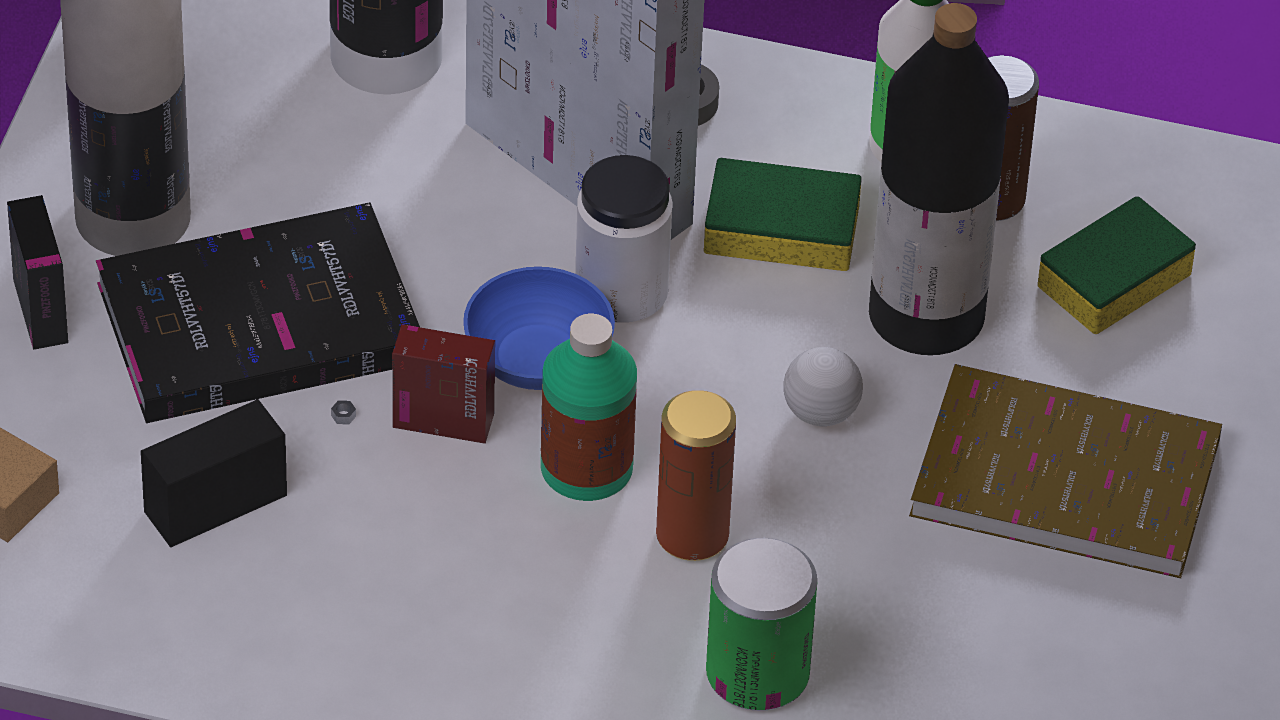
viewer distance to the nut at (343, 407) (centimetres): 414
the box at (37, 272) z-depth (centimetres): 411
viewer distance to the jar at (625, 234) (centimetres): 413
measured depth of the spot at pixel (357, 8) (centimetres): 430
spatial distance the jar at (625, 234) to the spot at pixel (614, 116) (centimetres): 10
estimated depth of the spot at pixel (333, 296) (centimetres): 418
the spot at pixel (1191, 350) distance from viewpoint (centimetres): 420
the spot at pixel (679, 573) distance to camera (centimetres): 404
